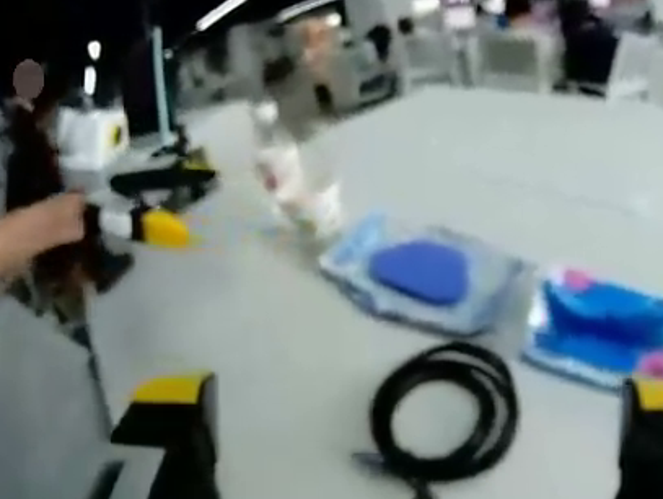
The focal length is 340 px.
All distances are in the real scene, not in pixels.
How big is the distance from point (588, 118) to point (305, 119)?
403.3 cm

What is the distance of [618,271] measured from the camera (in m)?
0.253

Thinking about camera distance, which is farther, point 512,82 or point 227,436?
point 512,82

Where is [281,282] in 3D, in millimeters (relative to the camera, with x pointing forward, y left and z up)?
(403, 60, -39)

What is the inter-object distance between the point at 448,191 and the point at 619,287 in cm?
28.0

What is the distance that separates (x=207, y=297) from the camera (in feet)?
1.385

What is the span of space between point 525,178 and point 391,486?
43.8 centimetres

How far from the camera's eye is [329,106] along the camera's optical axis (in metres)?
4.280

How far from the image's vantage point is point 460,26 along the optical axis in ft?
8.807

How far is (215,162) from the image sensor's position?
191.5 cm

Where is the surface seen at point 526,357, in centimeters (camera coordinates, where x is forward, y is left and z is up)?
(22.8, -14.7, -8.8)

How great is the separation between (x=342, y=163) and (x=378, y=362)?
457mm

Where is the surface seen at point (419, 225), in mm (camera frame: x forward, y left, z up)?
(400, -104, 28)

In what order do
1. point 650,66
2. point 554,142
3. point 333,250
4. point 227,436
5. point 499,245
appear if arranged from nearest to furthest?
point 227,436, point 499,245, point 333,250, point 554,142, point 650,66

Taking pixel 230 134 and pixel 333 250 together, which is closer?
pixel 333 250

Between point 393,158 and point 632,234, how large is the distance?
42.6 cm

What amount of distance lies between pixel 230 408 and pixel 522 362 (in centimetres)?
24.8

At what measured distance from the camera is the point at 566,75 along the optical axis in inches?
61.95

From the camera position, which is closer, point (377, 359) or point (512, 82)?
point (377, 359)

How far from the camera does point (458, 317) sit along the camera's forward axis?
0.904ft

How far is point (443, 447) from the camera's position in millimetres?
200

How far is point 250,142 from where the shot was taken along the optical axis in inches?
79.95

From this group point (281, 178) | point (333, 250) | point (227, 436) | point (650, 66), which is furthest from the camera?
point (650, 66)
